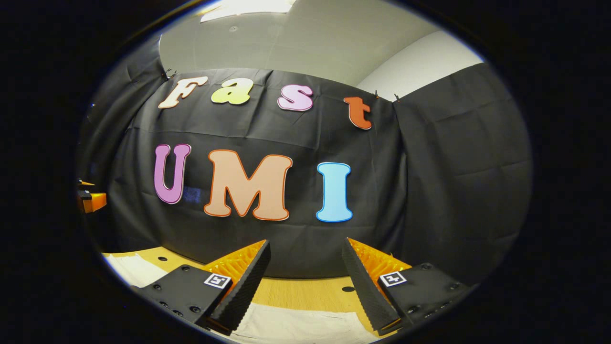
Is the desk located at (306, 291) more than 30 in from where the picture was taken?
no

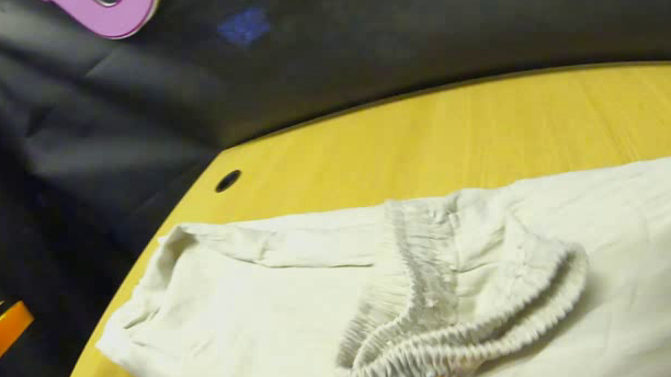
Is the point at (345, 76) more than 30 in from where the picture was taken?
no

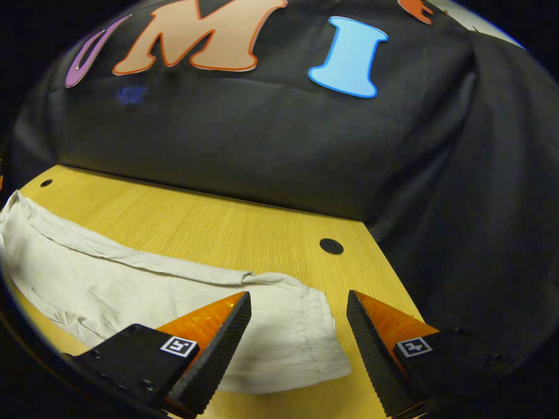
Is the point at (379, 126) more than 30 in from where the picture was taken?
no

